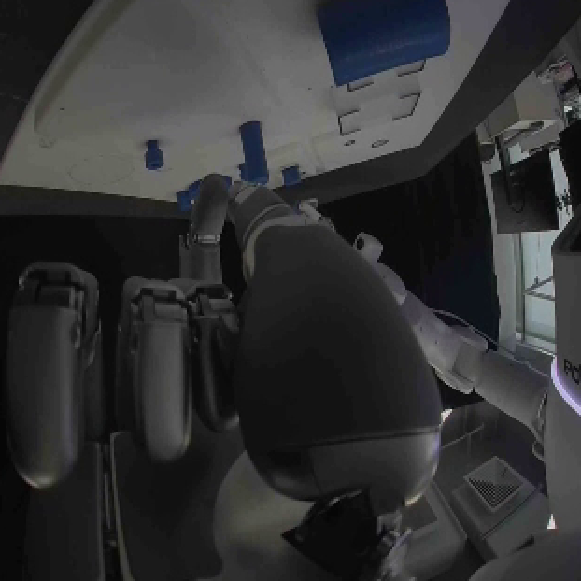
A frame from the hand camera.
how much farther the spot at (38,180) is than the spot at (238,30): 4.3 centimetres.
how much farther the spot at (445,127) is than the spot at (107,90): 22.8 centimetres.
how much farther the spot at (445,90) is than the spot at (251,139): 3.3 centimetres.
depth reading for the spot at (85,4): 5.4 centimetres.
3D distance between the spot at (238,30) and the spot at (107,90): 7.2 centimetres.
the spot at (85,4) ↔ the spot at (38,180) distance: 16.6 centimetres.
Distance (the spot at (445,90), the spot at (445,127)): 14.3 centimetres.
